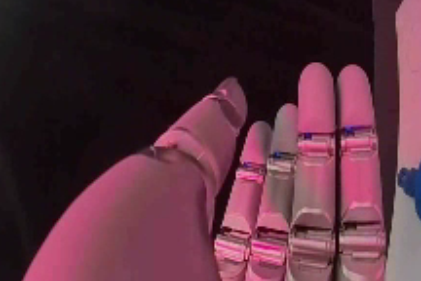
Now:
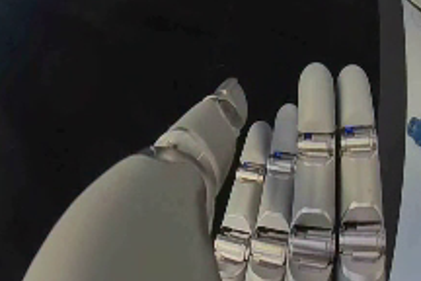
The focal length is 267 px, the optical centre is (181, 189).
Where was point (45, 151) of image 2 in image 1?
[39, 166]
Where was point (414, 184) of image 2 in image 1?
[401, 235]
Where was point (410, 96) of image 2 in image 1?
[401, 143]
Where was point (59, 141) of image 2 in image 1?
[52, 158]
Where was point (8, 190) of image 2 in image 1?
[1, 203]
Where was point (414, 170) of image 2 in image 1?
[402, 222]
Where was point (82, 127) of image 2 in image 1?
[76, 145]
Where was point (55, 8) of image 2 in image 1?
[53, 22]
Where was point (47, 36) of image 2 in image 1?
[44, 50]
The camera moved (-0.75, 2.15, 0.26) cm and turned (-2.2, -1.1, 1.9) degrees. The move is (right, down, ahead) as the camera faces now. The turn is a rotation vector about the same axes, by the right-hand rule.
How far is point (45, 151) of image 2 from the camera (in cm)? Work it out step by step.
In image 1: (39, 166)
Lens distortion: too large to triangulate
Depth ≈ 69.0 cm
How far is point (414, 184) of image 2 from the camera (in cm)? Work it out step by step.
In image 1: (401, 235)
Lens distortion: too large to triangulate
Depth ≈ 19.5 cm
